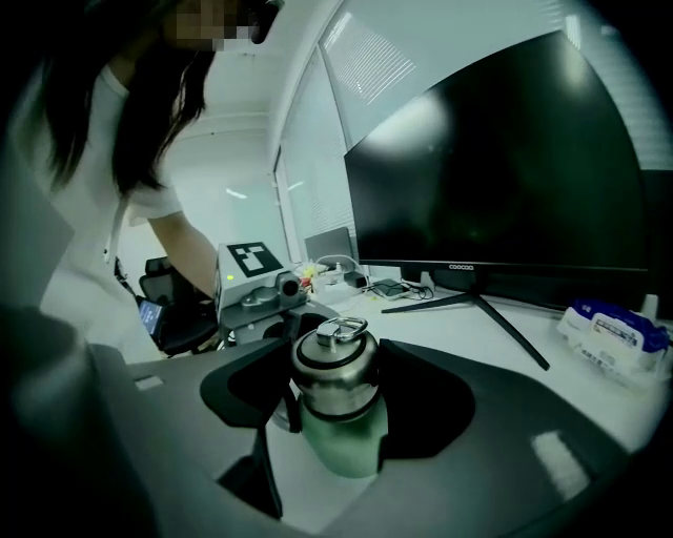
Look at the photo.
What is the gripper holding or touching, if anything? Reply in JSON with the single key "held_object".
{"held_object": "green bottle with a metal top"}
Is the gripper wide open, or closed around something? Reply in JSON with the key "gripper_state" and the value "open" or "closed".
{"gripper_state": "closed"}
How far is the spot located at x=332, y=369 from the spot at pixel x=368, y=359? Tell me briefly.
Approximately 2.0 centimeters.
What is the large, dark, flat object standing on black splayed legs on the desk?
A computer monitor
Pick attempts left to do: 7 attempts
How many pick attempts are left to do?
There are 7 pick attempts left to do.
